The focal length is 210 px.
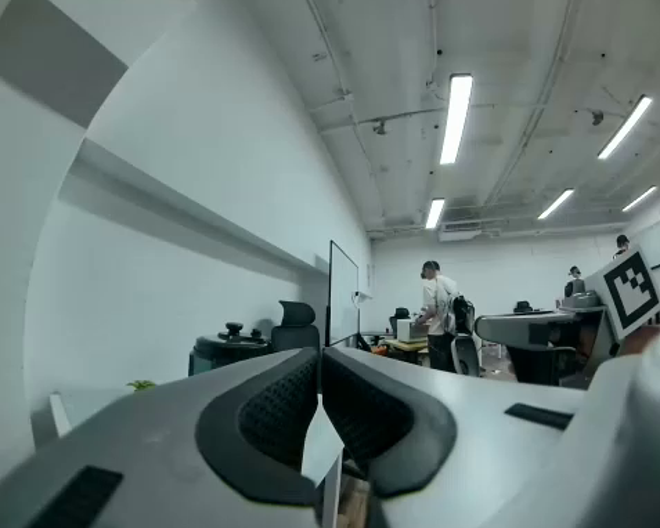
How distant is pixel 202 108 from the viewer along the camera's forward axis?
0.653 metres

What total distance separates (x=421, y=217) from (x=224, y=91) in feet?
15.211

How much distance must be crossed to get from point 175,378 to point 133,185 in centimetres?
77.7

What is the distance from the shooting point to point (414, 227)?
185.68 inches

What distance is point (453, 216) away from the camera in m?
4.408

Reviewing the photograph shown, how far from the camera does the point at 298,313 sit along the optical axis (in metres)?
1.322

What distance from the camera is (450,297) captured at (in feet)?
6.611

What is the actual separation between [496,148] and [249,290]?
3.662 metres

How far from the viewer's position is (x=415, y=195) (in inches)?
147.65

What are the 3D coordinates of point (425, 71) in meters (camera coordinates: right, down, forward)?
(0.903, -1.707, 1.367)

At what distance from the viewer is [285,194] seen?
135.4 centimetres

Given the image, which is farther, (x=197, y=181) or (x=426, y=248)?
(x=426, y=248)

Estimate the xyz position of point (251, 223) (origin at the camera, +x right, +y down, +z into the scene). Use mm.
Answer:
(-398, -205, 997)

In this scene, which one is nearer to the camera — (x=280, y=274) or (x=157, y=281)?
(x=157, y=281)

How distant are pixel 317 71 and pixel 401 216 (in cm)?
359.1

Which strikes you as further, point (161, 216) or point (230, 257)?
point (230, 257)

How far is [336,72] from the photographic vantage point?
1.382 metres

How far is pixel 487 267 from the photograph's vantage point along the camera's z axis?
14.492 feet

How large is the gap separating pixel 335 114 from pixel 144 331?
2378 mm

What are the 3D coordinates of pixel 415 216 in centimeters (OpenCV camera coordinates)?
(194.2, -105.2, 449.7)

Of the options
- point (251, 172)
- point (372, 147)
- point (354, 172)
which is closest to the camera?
point (251, 172)

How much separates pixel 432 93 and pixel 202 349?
8.489 feet

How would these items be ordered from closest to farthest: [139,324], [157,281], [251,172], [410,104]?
[139,324], [157,281], [251,172], [410,104]
